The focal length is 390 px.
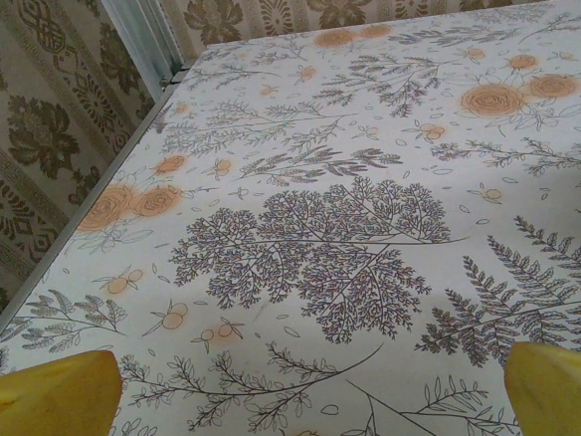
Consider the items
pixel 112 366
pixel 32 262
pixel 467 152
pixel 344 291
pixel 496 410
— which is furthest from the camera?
pixel 32 262

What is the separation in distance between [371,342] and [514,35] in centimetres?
29.7

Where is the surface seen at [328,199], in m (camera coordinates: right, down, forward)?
(0.023, -0.011, 0.234)

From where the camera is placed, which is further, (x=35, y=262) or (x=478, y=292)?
(x=35, y=262)

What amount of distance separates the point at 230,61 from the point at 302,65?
0.087 meters

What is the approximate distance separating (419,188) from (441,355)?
0.330ft

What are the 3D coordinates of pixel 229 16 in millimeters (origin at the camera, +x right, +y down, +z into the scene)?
(-68, -224, 435)

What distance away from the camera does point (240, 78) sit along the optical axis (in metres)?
0.371

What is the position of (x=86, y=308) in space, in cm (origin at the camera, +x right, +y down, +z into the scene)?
(-11.4, 5.0, 21.9)

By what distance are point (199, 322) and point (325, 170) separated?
12.2cm

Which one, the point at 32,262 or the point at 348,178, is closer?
the point at 348,178

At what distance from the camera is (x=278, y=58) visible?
0.382m

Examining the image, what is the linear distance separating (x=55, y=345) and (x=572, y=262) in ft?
0.853

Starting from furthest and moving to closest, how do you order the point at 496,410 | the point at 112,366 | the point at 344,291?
the point at 344,291 → the point at 496,410 → the point at 112,366

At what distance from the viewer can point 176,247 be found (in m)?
0.235

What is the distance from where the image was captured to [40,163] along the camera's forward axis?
33.7 centimetres

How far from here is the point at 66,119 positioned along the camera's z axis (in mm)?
363

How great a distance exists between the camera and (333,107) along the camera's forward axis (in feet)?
0.991

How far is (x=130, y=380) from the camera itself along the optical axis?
18.2cm

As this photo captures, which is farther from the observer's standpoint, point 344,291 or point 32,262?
point 32,262

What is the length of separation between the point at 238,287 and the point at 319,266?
4.4 centimetres

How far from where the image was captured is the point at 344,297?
0.611ft

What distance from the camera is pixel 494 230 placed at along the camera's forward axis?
192 mm
